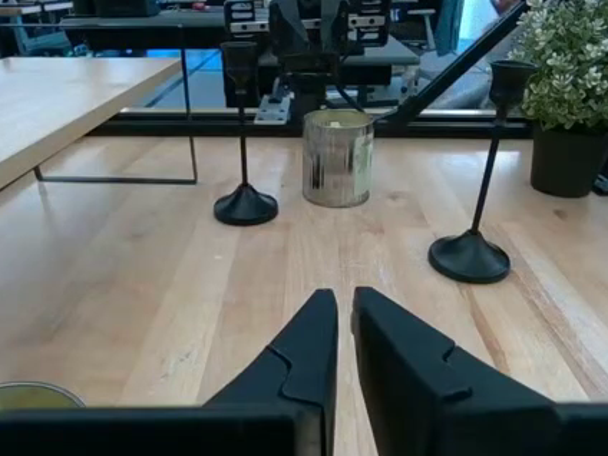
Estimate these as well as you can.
(1) how far behind point (108, 349), depth-wise, is point (339, 149)?
(A) 25.7 centimeters (B) 10.4 centimeters (C) 16.4 centimeters
Solution: (C) 16.4 centimeters
(2) Tell me if point (557, 288) is beyond 88 centimeters from the camera.
(A) No (B) Yes
Solution: (A) No
(3) How far does point (46, 75) lie from the point of view of this shot?
(A) 21.5 centimeters (B) 11.3 centimeters (C) 40.9 centimeters
Solution: (C) 40.9 centimeters
(4) Tell me the distance between the camera and point (529, 72).
(A) 32.3 centimeters (B) 63.9 centimeters (C) 45.5 centimeters
Solution: (A) 32.3 centimeters
(5) Quick one: depth of point (291, 179)?
(A) 56.9 centimeters (B) 102.7 centimeters (C) 17.4 centimeters (D) 31.5 centimeters
Solution: (A) 56.9 centimeters
(6) Does point (29, 327) sit beyond the 60 centimeters mark from the camera?
(A) No (B) Yes
Solution: (A) No
